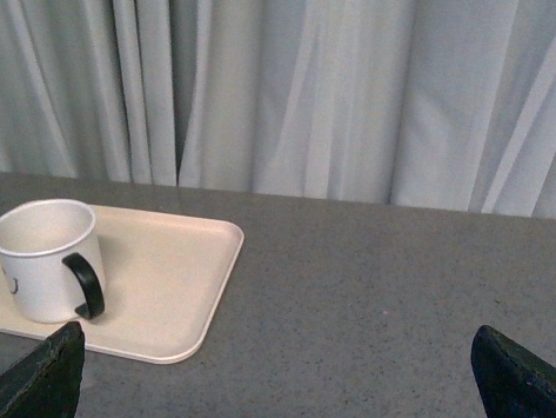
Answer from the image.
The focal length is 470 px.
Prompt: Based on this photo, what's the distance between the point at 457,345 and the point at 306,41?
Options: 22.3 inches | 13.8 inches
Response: 13.8 inches

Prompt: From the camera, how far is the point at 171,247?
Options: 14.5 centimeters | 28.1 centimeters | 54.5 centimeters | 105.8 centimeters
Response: 54.5 centimeters

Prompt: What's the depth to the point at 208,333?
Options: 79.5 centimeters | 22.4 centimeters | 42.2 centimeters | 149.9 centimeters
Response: 42.2 centimeters

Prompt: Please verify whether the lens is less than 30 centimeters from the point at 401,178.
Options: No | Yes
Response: No

